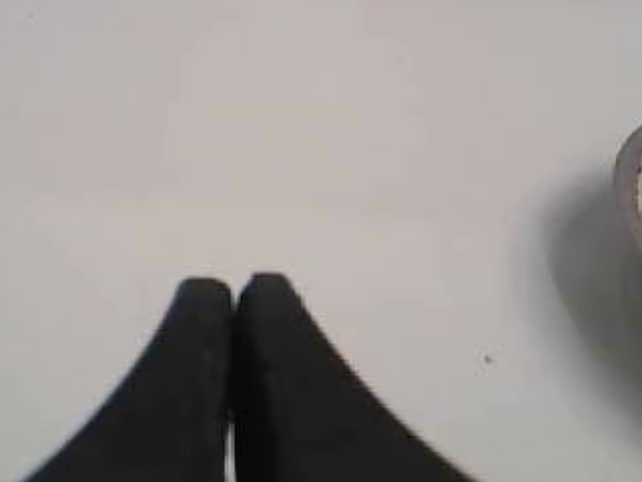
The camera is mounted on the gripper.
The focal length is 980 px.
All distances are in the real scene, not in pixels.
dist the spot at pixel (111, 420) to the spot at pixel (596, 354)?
Looks like 33.2 cm.

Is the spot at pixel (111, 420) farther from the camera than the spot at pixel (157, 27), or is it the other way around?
I think the spot at pixel (157, 27).

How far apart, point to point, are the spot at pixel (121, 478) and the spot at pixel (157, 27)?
Roughly 54.7 cm in a straight line.

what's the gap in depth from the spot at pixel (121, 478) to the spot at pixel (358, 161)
41.2 cm behind.

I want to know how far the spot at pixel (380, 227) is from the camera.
The camera is 44.9 cm from the spot at pixel (380, 227).

